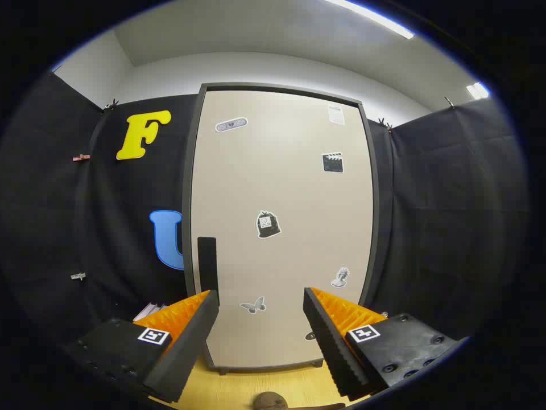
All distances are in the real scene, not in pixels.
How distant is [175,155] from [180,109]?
0.289m

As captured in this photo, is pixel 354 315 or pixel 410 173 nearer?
pixel 354 315

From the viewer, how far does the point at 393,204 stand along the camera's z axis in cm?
99.1

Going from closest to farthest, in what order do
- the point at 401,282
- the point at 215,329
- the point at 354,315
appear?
the point at 354,315 < the point at 215,329 < the point at 401,282

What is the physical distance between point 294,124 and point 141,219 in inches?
29.22

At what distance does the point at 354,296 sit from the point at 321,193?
25.8cm

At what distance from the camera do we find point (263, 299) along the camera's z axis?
29.6cm

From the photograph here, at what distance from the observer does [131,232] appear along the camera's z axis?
64.5cm

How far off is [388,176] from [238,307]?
3.859 ft

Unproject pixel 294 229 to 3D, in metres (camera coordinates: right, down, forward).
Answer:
(0.037, 0.046, 0.308)

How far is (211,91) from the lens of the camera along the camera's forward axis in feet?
0.986

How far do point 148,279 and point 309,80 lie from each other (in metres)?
1.657

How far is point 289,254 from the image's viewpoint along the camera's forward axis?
306 mm

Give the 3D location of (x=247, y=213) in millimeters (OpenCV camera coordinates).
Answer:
(-42, 15, 297)

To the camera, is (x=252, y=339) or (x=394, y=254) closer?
(x=252, y=339)

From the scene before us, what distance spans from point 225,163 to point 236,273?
213 mm

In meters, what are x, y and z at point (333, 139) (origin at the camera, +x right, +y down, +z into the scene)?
(0.116, -0.145, 0.326)

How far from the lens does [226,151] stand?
0.975 ft

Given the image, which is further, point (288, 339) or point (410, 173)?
point (410, 173)

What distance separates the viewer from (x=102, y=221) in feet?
1.912

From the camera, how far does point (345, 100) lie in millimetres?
336

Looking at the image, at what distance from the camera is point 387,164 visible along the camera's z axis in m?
1.031

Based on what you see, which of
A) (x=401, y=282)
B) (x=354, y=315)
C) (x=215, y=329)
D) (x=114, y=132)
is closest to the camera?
(x=354, y=315)
